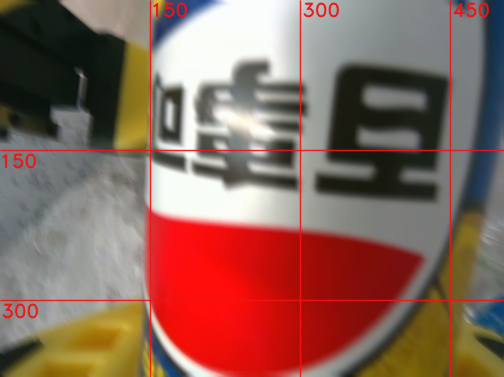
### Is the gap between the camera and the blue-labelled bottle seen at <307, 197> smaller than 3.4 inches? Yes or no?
yes

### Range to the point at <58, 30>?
5.5 inches

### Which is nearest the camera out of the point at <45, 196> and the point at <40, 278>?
the point at <40, 278>

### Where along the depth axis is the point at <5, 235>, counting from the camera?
23.5 inches

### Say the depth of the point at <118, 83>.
6.2 inches

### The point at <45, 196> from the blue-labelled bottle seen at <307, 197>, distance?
28.4 inches

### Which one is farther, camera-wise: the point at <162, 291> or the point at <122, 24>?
the point at <122, 24>

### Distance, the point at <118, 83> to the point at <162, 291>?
5.3 inches

